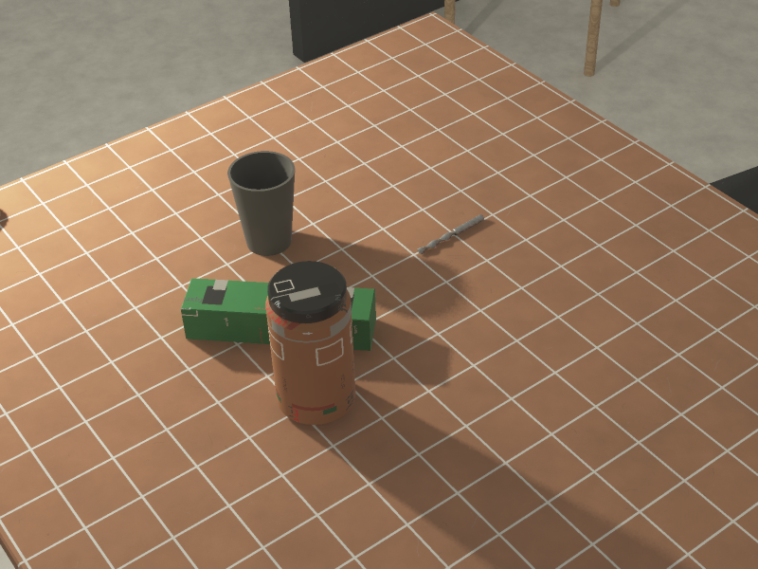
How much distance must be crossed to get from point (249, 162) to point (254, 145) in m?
0.179

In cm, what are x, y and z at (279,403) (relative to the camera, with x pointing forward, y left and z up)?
(114.6, 9.3, -11.2)

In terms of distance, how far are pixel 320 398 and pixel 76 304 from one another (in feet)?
1.057

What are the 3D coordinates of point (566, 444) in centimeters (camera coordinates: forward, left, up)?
(112.0, -17.2, -14.7)

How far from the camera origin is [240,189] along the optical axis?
1263 mm

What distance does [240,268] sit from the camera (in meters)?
1.315

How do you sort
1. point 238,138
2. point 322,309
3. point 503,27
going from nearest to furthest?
point 322,309 → point 238,138 → point 503,27

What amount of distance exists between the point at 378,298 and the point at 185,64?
2.142m

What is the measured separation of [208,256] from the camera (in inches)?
52.42

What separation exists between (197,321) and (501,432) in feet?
1.061

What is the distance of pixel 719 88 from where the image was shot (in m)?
3.115

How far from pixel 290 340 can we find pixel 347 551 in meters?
0.188

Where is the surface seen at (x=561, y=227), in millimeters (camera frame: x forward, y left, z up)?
(1354, -203, 64)

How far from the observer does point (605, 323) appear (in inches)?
48.72

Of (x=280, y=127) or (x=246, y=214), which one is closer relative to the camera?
(x=246, y=214)

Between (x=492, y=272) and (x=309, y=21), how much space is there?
202.5 centimetres

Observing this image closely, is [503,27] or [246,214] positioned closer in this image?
[246,214]

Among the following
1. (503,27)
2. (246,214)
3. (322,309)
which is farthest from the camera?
(503,27)

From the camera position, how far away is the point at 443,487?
1086mm

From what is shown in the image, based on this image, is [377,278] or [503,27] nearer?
[377,278]

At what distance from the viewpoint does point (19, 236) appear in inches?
53.75

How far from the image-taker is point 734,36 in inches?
130.07

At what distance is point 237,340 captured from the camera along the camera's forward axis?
1.228m
